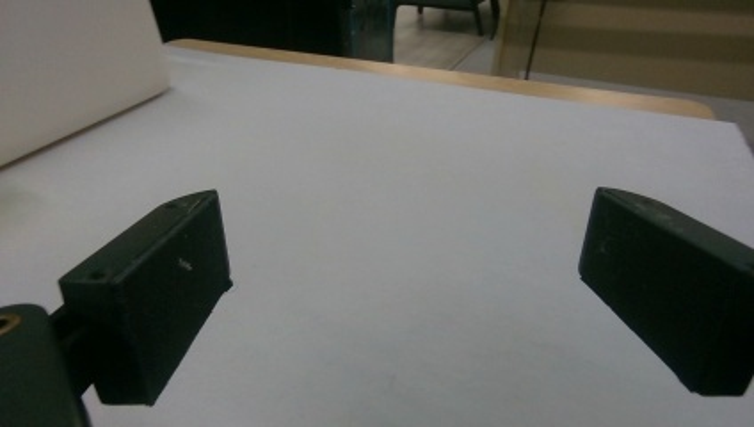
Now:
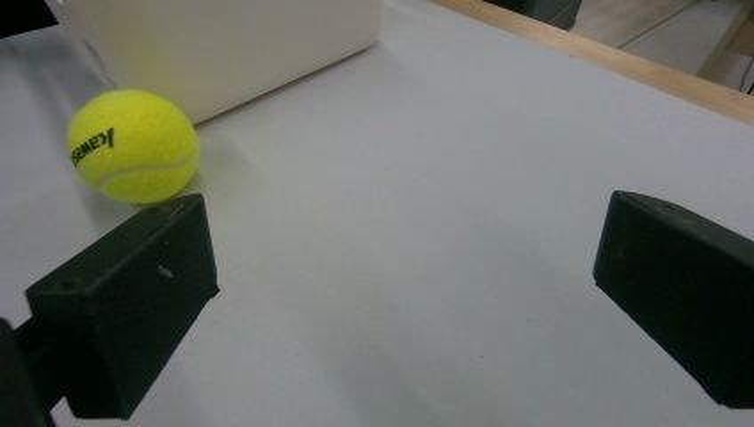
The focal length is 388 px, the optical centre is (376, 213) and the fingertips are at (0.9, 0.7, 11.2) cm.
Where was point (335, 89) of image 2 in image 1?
[131, 128]
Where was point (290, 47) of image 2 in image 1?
[71, 96]
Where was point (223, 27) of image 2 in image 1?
out of view
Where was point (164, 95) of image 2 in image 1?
out of view
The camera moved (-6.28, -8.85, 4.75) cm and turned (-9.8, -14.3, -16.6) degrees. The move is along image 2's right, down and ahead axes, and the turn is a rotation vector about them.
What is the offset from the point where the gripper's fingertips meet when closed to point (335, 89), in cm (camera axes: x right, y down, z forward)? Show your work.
In image 1: (131, 128)
Lens distortion: small
Corrected for the turn = (131, 128) rotated by (9.8, 14.3, 16.6) degrees = (279, 17)
Shift in y = 17 − 89 = -72 px
Pixels from centre = 17 − 213 = -196 px
Depth = (focal length × move down − pixels from centre × move ahead) / shift = (388 × (-8.85) − (-196) × 4.75) / (-72) = (-3433.8 − (-931)) / (-72) = -2502.8 / (-72) = 34.8 cm
Right of the camera = (x − centre x) × depth / focal length = (335 − 376) × 34.8 / 388 = -3.7 cm
Down from the camera = (y − centre y) × depth / focal length = (89 − 213) × 34.8 / 388 = -11.1 cm
Offset = (right, down, depth) − fingertips = (-3.7, -11.1, 34.8) − (0.9, 0.7, 11.2) = (-4.6, -11.8, 23.6) cm
Between the fingers? no
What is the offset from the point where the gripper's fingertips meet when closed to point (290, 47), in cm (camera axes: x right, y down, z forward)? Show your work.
In image 1: (71, 96)
Lens distortion: small
Corrected for the turn = (71, 96) rotated by (9.8, 14.3, 16.6) degrees = (236, -25)
Shift in y = -25 − 47 = -72 px
Pixels from centre = -25 − 213 = -238 px
Depth = (focal length × move down − pixels from centre × move ahead) / shift = (388 × (-8.85) − (-238) × 4.75) / (-72) = (-3433.8 − (-1130.5)) / (-72) = -2303.3 / (-72) = 32.0 cm
Right of the camera = (x − centre x) × depth / focal length = (290 − 376) × 32.0 / 388 = -7.1 cm
Down from the camera = (y − centre y) × depth / focal length = (47 − 213) × 32.0 / 388 = -13.7 cm
Offset = (right, down, depth) − fingertips = (-7.1, -13.7, 32.0) − (0.9, 0.7, 11.2) = (-8.0, -14.4, 20.8) cm
Between the fingers? no
